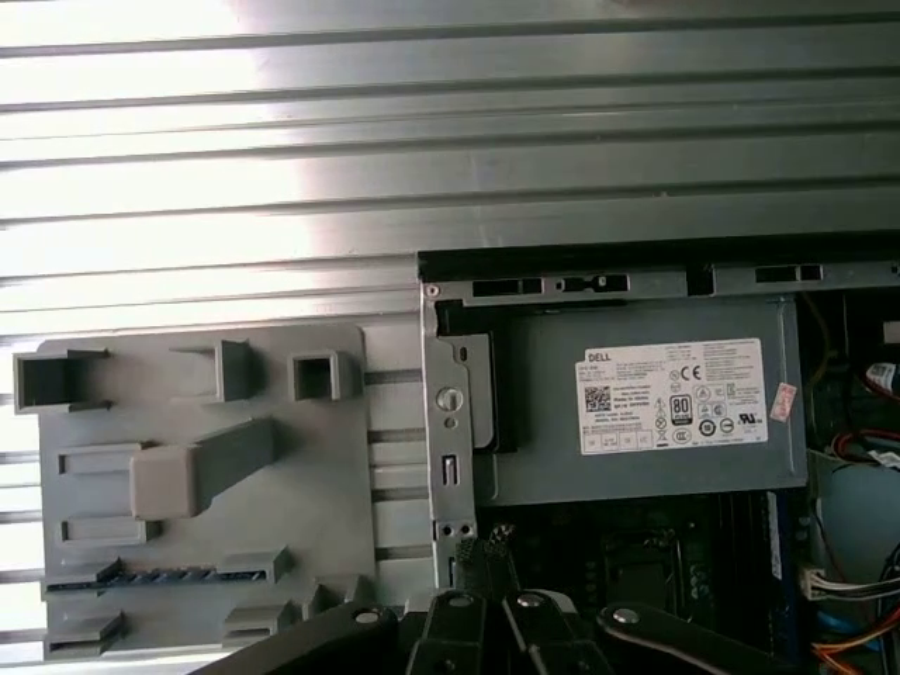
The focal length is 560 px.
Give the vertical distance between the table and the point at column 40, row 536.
0.0 cm

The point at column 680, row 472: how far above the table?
15.6 cm

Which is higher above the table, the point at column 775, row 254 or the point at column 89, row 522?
the point at column 775, row 254

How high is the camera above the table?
38.1 cm

